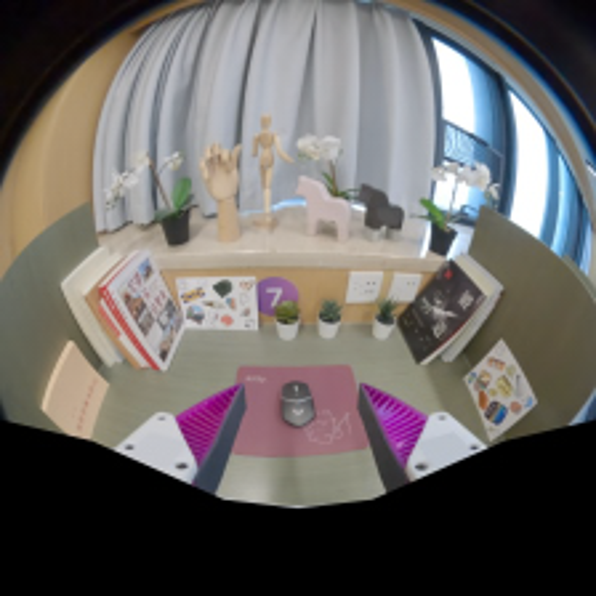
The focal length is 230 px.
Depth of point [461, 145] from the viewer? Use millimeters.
roughly 742 mm

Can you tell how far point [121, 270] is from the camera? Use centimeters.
roughly 38.9 cm

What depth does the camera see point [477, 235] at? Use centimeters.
roughly 47.0 cm

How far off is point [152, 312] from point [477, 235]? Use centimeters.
roughly 84.8 cm

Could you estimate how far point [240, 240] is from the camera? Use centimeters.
roughly 56.5 cm

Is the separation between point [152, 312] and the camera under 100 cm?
yes

